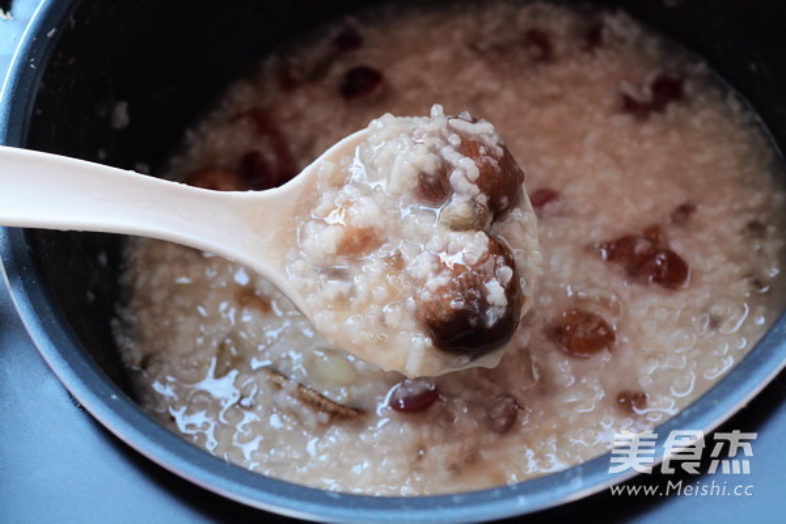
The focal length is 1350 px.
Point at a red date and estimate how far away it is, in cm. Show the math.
Pixel: (583, 333)
Endpoints: (552, 328), (615, 339)
Size in pixels = √((615 − 552)² + (339 − 328)²) = 64 px
Physical size ≈ 2.1 cm
Depth = focal length × physical size ÷ size in pixels = 1350 × 2.1 ÷ 64 = 44.3 cm
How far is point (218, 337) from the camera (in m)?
0.458
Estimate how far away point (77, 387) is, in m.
0.372
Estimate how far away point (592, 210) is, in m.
0.472
